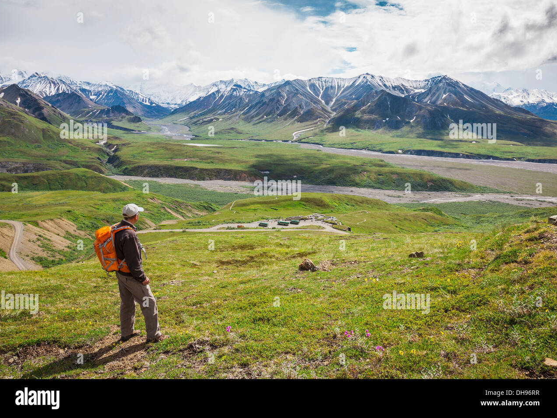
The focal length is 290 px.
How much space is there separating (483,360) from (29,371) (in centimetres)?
1518

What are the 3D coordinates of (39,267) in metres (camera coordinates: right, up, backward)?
(-49.20, -12.15, -59.82)

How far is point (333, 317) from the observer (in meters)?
13.3

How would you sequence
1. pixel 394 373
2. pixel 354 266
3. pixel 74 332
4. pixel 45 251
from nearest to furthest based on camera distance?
1. pixel 394 373
2. pixel 74 332
3. pixel 354 266
4. pixel 45 251

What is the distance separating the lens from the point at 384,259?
22.7 meters

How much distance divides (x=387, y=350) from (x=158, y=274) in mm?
21316

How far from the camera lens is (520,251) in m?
14.6

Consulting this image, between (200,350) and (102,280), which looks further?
(102,280)

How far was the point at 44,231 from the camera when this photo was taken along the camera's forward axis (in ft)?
252

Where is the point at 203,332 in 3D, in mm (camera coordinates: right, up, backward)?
(-3300, -5431, -12800)

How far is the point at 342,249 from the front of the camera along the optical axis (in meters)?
34.2

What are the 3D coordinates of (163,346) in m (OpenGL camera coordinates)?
(-4.57, -5.47, -11.58)

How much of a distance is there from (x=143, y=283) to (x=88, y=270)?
19.1 meters

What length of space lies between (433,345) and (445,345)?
1.26ft

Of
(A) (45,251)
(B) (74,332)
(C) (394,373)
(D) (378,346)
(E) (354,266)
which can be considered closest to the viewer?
(C) (394,373)

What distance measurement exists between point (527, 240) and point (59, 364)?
2219cm

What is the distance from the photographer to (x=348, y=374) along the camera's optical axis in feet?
30.0

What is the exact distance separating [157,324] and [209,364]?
3279mm

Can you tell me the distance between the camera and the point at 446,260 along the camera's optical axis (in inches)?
699

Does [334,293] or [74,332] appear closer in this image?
[74,332]

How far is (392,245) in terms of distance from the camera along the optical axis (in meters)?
32.3

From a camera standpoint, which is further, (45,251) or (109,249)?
(45,251)

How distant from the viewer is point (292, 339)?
11.6 metres
